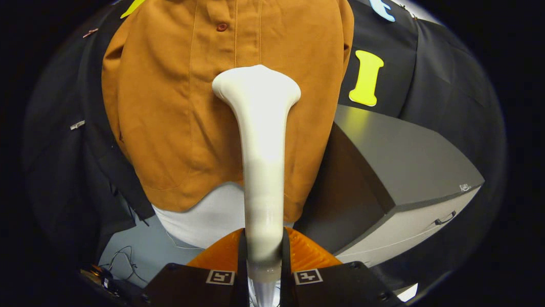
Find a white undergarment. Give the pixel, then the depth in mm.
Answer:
[206,218], 312 mm

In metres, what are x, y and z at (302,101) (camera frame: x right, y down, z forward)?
(0.043, -0.085, 0.223)

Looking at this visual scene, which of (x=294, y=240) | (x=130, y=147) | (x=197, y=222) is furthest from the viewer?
(x=197, y=222)

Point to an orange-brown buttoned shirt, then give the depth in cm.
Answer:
(175, 105), 21.3 cm

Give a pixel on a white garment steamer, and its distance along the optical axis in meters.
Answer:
(262, 161), 0.129 meters

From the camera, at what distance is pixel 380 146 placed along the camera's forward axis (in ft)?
0.61

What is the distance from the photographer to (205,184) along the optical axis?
0.27 m

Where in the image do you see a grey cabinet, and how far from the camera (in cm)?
(395,172), 13.7 cm

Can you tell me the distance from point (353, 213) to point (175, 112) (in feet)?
0.94

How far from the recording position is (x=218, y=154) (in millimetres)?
248

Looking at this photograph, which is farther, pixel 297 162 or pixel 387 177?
pixel 297 162

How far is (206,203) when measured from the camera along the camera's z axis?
11.53 inches

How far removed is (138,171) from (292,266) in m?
0.33

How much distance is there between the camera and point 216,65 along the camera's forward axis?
0.19 m

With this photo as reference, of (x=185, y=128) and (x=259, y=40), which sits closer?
(x=259, y=40)

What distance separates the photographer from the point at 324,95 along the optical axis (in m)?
0.22

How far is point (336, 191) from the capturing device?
21.3cm

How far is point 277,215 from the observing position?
121 mm

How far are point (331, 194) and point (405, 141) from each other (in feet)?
0.57

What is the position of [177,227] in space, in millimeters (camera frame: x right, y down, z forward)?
(-235, 211, 327)

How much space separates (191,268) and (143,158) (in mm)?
264
